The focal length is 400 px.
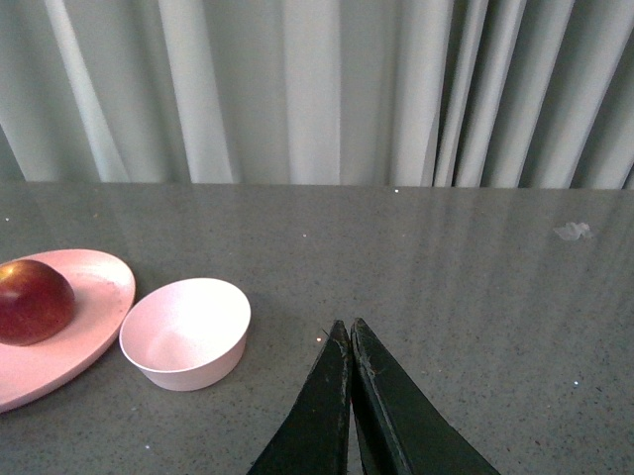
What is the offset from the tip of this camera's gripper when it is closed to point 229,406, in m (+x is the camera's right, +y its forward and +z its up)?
(-0.085, 0.244, -0.122)

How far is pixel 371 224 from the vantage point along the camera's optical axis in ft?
1.963

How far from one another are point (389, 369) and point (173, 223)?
574mm

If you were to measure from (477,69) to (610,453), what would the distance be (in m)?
0.514

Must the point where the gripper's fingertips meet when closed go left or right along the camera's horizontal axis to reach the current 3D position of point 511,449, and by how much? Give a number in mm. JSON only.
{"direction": "right", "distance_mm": 148}

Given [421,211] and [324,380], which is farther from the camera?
[421,211]

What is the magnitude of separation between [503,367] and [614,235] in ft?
1.148

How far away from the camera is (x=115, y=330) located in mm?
394

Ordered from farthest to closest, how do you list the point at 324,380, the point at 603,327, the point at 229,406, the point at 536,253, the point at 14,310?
the point at 536,253 > the point at 603,327 > the point at 14,310 > the point at 229,406 > the point at 324,380

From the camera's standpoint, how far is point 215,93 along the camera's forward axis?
634mm

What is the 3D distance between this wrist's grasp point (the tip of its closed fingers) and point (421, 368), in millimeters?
308

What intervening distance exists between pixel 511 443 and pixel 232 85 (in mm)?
612

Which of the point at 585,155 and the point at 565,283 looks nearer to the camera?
the point at 565,283

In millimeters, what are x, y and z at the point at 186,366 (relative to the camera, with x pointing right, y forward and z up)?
(-125, 376, -119)

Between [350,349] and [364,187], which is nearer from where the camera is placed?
[350,349]

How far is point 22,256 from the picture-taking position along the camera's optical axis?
1.745ft

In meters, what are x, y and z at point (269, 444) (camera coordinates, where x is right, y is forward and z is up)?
(-0.007, 0.062, -0.032)

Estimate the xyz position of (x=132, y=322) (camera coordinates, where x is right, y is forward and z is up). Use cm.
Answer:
(-18.0, 38.1, -7.8)

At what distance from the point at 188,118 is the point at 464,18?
17.64 inches

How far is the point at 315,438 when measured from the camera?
2.45 inches

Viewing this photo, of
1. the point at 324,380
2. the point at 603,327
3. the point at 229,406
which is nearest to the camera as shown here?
the point at 324,380

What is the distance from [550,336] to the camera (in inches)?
16.18

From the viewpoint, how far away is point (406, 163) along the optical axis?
2.265ft

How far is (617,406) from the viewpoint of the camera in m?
0.344

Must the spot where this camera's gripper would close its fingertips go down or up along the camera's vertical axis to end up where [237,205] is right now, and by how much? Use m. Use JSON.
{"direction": "up", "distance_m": 0.083}

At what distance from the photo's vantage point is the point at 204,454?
0.309 m

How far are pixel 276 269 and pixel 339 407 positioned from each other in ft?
1.442
